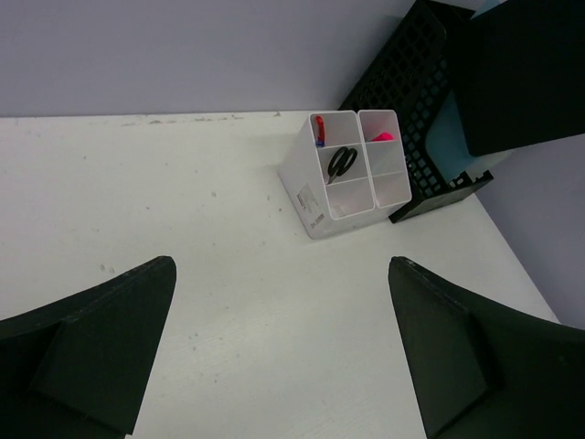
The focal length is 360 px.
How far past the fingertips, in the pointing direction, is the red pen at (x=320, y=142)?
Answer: About 35.5 cm.
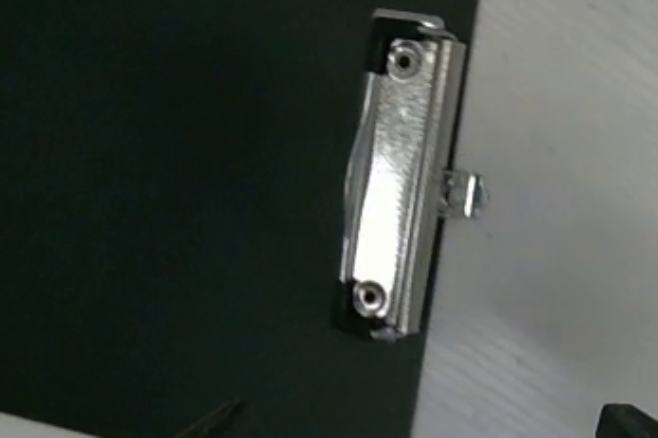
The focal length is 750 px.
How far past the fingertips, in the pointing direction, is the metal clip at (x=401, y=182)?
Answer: About 9.7 cm.
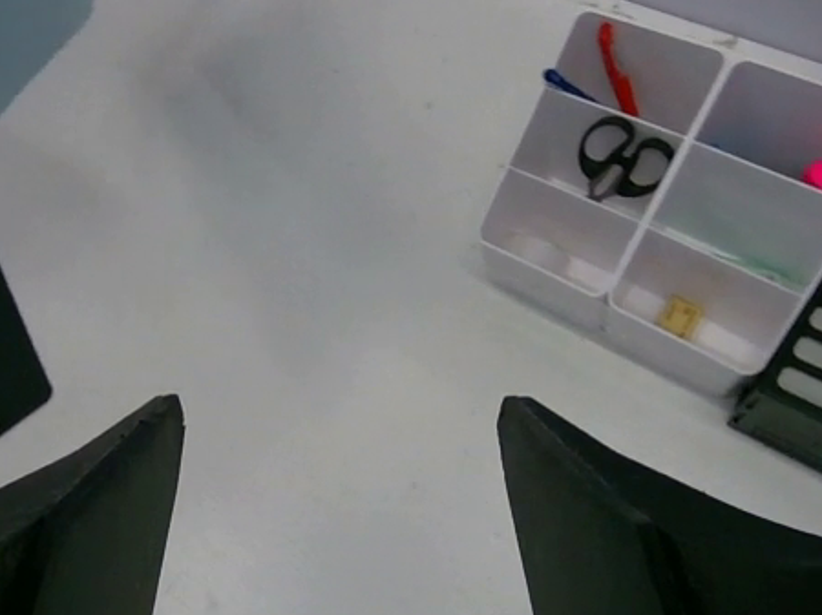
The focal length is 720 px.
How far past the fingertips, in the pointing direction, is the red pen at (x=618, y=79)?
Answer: About 32.7 cm.
